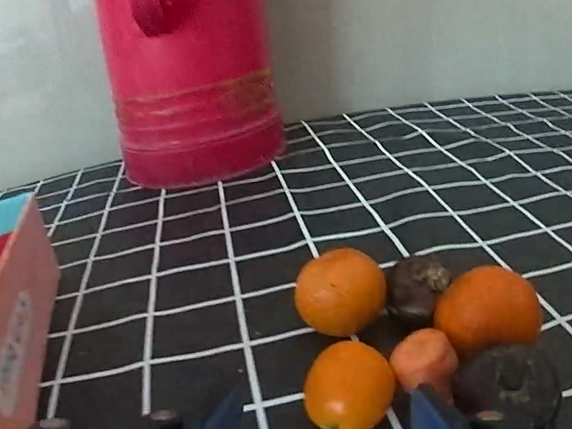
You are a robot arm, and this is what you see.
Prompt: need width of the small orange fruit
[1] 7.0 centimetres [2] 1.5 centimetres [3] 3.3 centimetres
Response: [3] 3.3 centimetres

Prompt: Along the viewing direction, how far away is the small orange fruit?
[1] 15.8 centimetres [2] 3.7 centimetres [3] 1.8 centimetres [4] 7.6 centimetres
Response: [1] 15.8 centimetres

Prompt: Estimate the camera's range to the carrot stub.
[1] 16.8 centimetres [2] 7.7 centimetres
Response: [1] 16.8 centimetres

